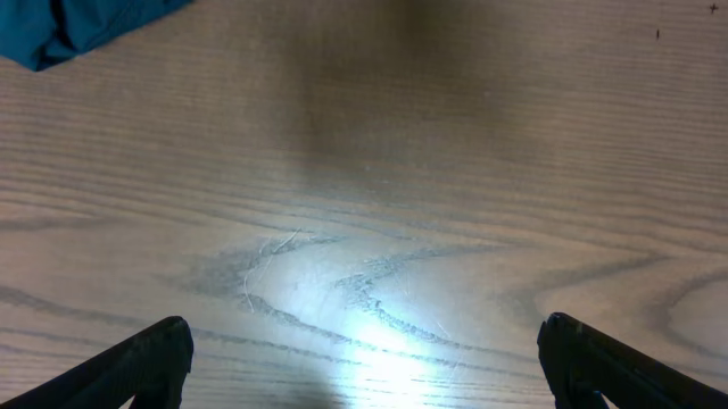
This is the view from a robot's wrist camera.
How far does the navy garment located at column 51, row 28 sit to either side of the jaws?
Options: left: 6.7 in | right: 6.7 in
left: 6.7 in
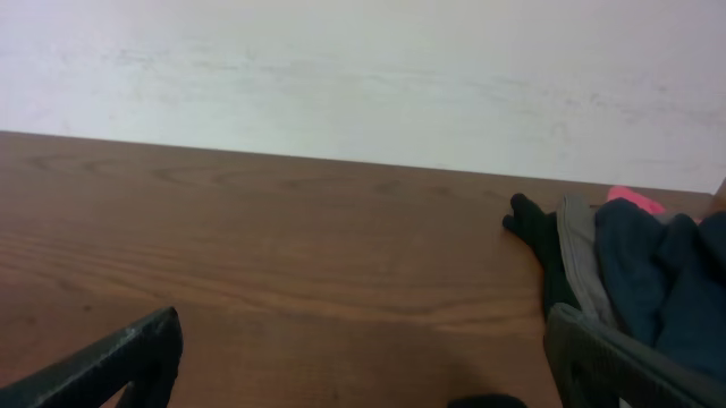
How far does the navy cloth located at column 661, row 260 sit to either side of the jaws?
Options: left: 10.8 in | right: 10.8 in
right: 10.8 in
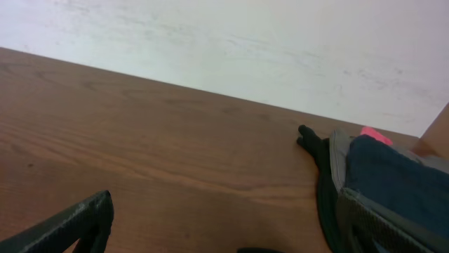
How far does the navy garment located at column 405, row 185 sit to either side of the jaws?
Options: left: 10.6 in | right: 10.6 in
right: 10.6 in
